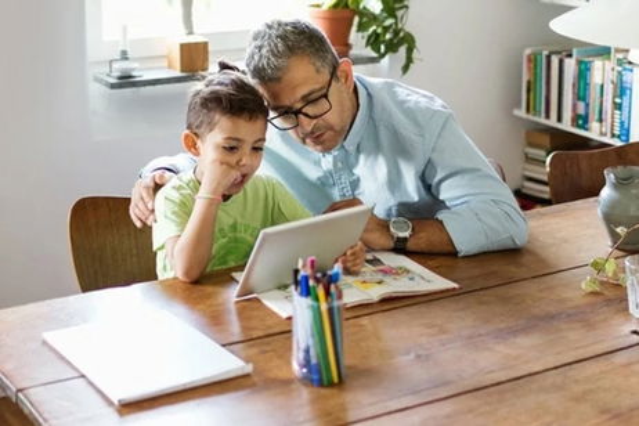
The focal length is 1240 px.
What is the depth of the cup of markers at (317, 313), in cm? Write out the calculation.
Edges: (313, 257), (316, 386)
Physical size ≈ 20.2 cm
Apparent size = √((316 − 313)² + (386 − 257)²) = 129 px
Depth = focal length × physical size ÷ apparent size = 1240 × 20.2 ÷ 129 = 194.2 cm
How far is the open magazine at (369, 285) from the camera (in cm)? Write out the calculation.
Edges: (259, 300), (430, 271)
Physical size ≈ 33.5 cm
Apparent size = √((430 − 259)² + (300 − 271)²) = 173 px
Depth = focal length × physical size ÷ apparent size = 1240 × 33.5 ÷ 173 = 240.1 cm
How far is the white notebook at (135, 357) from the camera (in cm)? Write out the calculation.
Edges: (43, 333), (252, 370)
Physical size ≈ 35.0 cm
Apparent size = √((252 − 43)² + (370 − 333)²) = 212 px
Depth = focal length × physical size ÷ apparent size = 1240 × 35.0 ÷ 212 = 204.7 cm
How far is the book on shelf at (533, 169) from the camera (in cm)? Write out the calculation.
Edges: (522, 170), (547, 170)
Physical size ≈ 9.4 cm
Apparent size = 547 − 522 = 25 px
Depth = focal length × physical size ÷ apparent size = 1240 × 9.4 ÷ 25 = 466.2 cm
